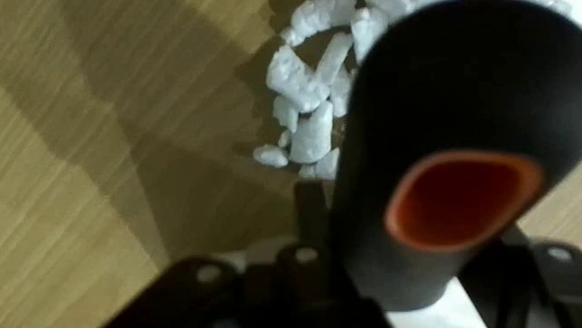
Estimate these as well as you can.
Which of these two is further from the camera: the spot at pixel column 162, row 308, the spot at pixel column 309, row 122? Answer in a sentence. The spot at pixel column 309, row 122 is further away.
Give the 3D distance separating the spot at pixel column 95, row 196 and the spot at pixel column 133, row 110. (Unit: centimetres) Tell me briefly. About 5.3 centimeters.
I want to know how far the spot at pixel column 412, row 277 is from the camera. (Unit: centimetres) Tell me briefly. Looks like 13.8 centimeters.
